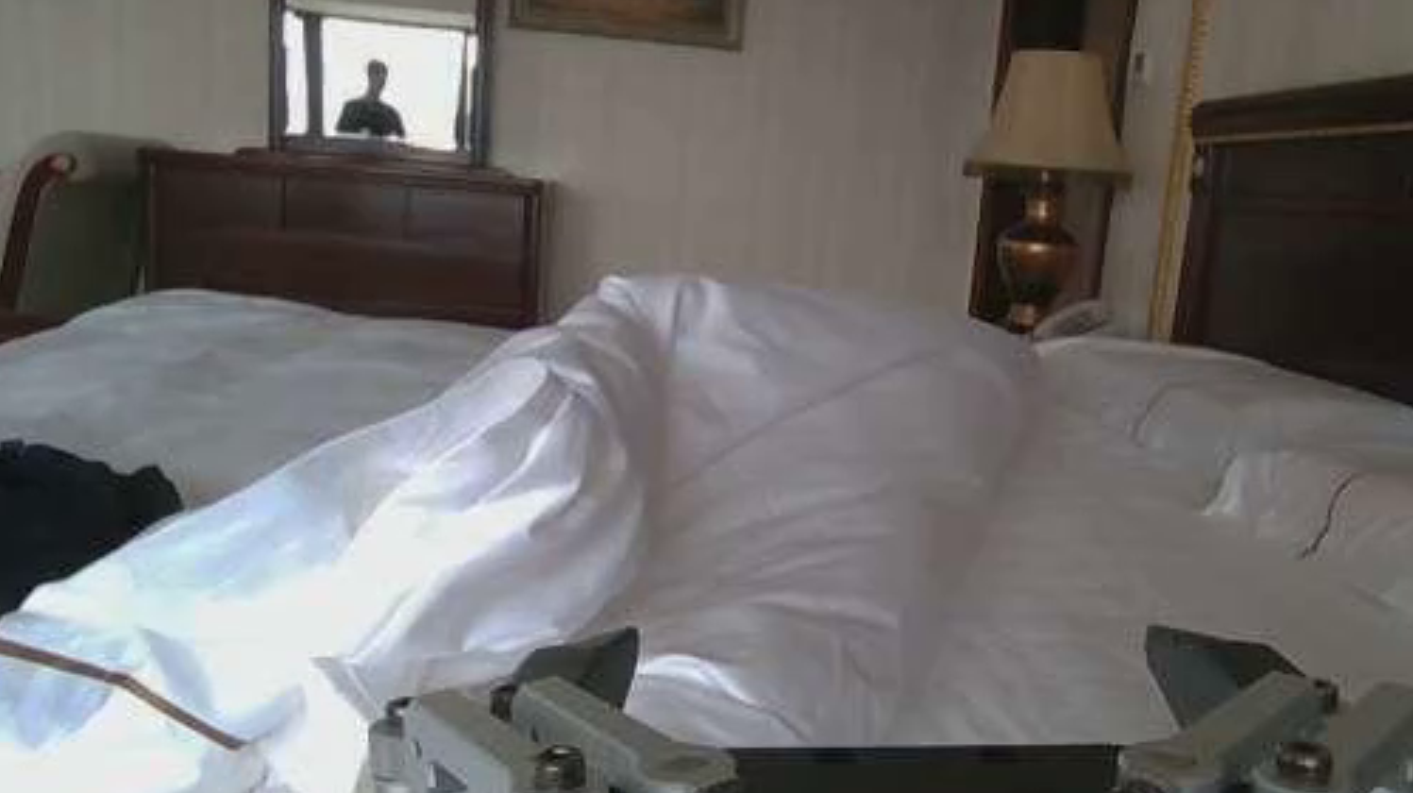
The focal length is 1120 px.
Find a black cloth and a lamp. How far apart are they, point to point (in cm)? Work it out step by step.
Black cloth: at (21, 514), depth ≈ 75.7 cm
Lamp: at (1051, 126), depth ≈ 276.3 cm
Difference across the image ≈ 132.5 cm
Depth difference = 276.3 - 75.7 = 200.6 cm
Straight-line distance = sqrt(difference across the image^2 + depth difference^2) = sqrt(132.5^2 + 200.6^2) = 240.4 cm
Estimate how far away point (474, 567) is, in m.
0.48
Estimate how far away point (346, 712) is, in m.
0.49
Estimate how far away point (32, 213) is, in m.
3.02
